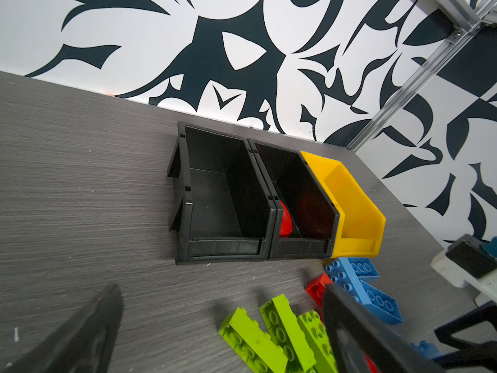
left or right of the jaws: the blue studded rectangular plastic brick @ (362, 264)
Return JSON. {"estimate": "right"}
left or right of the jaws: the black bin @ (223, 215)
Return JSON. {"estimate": "right"}
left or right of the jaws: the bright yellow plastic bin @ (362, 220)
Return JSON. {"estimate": "right"}
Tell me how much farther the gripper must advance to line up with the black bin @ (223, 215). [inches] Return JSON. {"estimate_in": 8.4}
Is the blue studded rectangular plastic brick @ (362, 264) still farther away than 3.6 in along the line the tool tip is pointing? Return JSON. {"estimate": true}
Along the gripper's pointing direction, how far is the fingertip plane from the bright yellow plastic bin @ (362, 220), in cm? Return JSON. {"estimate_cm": 25.4}
